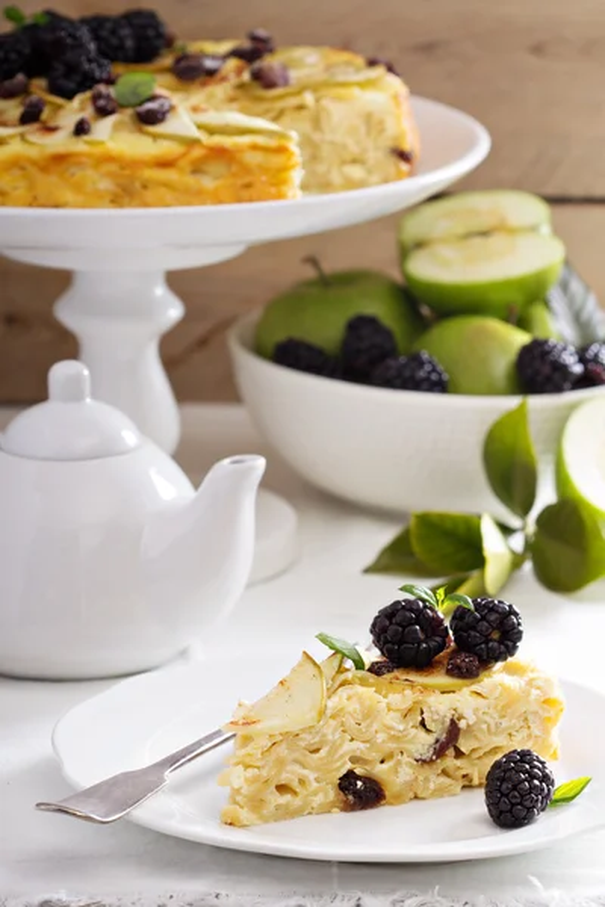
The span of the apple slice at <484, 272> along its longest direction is 6.8 cm.
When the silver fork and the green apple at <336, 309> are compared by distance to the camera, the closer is the silver fork.
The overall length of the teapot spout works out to 6.5 cm.
